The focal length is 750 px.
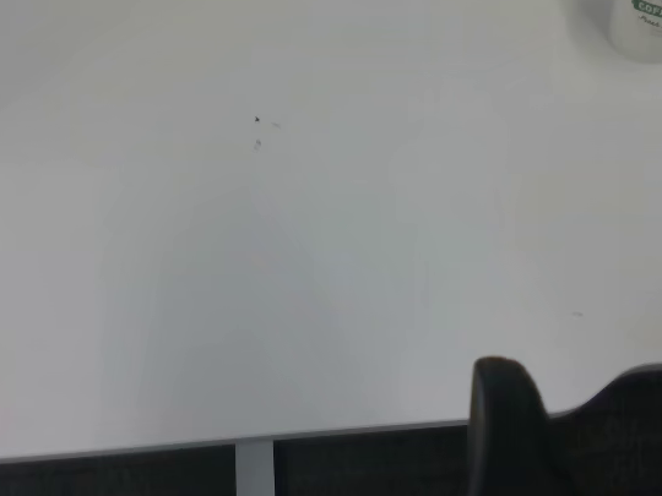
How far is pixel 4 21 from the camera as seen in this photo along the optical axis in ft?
2.105

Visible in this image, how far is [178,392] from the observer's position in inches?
19.74

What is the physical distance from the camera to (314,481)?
4.863 ft

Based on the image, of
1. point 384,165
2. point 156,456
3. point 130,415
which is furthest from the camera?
point 156,456

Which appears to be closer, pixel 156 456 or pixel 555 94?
pixel 555 94

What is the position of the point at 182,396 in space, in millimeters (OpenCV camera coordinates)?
(-98, 98, 500)

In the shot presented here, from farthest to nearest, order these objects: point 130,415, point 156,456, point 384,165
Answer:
point 156,456
point 384,165
point 130,415

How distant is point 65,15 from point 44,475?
3.761 feet

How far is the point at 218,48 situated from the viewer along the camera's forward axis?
2.038 ft

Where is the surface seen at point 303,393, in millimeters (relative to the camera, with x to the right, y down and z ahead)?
(-18, 97, 498)

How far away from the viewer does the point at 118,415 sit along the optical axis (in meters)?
0.496

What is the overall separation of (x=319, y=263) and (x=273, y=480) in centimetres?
104.1

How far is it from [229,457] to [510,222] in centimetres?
111.7

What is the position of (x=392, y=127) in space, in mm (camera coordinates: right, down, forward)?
(48, -94, 583)

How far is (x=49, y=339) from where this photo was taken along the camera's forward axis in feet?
1.705

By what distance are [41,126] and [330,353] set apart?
294mm

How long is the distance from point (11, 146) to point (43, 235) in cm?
8.6

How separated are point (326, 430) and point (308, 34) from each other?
1.069 feet

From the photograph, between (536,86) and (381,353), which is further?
(536,86)

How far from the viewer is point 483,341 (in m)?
0.509

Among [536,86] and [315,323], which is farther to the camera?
[536,86]

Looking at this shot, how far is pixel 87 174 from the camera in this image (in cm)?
57.4

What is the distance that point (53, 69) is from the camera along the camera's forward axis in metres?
0.618
